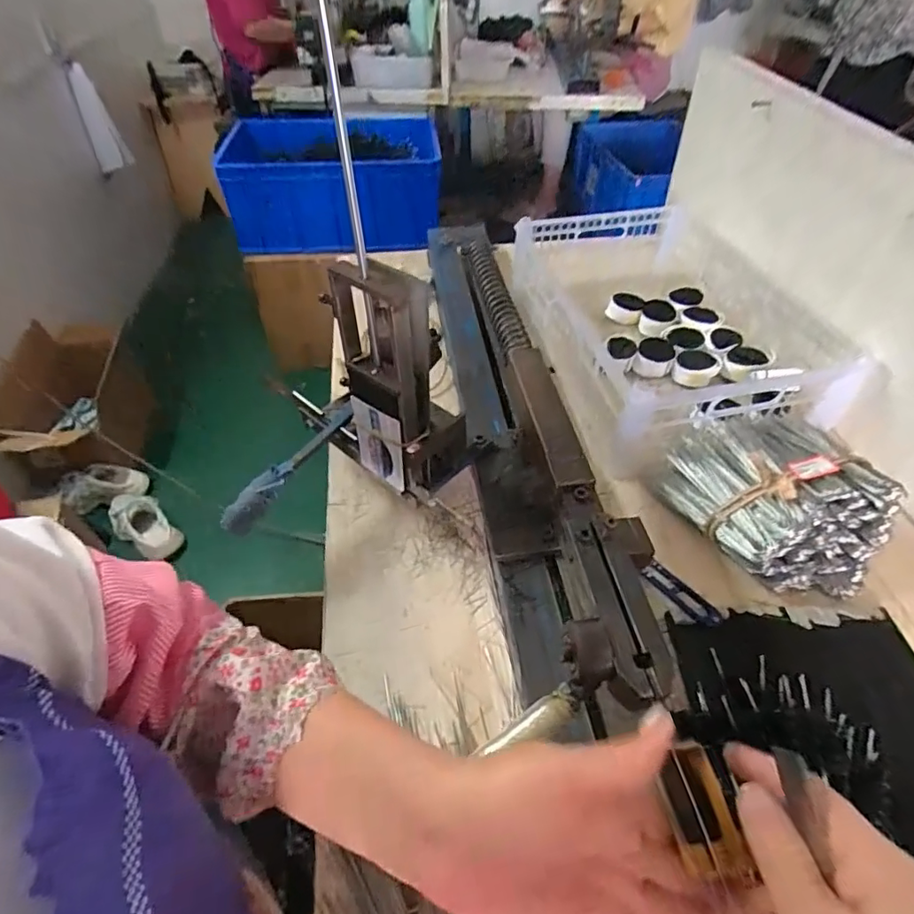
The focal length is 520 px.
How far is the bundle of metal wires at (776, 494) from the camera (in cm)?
51.2
